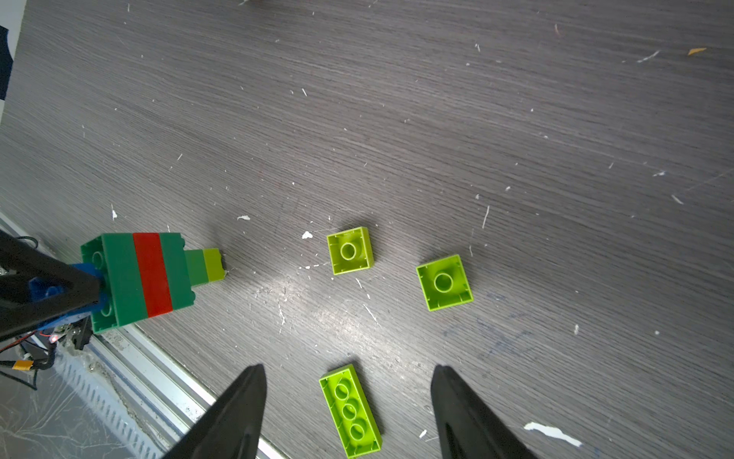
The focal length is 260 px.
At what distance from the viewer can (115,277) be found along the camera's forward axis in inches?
7.20

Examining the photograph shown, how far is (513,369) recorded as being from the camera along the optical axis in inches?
7.48

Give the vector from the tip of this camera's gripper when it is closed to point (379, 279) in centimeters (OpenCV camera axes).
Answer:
(2.1, -1.2, 12.8)

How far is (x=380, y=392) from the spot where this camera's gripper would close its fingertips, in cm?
15.1

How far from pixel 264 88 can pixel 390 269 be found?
0.213 m

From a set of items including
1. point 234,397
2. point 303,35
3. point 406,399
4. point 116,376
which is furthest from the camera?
point 116,376

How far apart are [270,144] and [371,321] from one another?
18.9 centimetres

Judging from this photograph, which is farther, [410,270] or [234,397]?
[410,270]

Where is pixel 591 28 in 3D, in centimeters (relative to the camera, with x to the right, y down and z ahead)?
(16.6, -13.2, 17.9)

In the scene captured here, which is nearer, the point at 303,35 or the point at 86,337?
the point at 303,35

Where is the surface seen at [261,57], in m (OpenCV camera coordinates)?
(-0.096, -0.169, 0.267)

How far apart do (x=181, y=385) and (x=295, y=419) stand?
14.9 centimetres

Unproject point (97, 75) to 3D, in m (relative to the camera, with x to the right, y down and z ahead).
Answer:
(-0.353, -0.200, 0.353)

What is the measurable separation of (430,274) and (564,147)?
12.7 cm

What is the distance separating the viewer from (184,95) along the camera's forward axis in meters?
0.300

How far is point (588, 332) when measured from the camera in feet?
0.578

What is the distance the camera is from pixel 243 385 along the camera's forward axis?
8.1 cm

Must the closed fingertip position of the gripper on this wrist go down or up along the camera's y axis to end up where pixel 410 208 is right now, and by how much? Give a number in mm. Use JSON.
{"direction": "up", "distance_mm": 69}

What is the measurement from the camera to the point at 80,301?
0.161m

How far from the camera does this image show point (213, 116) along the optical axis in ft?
0.937

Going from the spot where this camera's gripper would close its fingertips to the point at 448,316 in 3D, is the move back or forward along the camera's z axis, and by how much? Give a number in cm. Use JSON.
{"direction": "forward", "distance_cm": 11.0}

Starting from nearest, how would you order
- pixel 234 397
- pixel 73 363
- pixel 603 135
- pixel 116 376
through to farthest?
pixel 234 397 → pixel 603 135 → pixel 116 376 → pixel 73 363

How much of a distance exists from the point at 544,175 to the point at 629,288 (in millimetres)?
87

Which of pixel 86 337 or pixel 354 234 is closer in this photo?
pixel 354 234

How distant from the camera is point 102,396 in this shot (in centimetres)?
33.2

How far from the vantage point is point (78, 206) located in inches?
14.23

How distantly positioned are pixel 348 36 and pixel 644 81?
221 millimetres
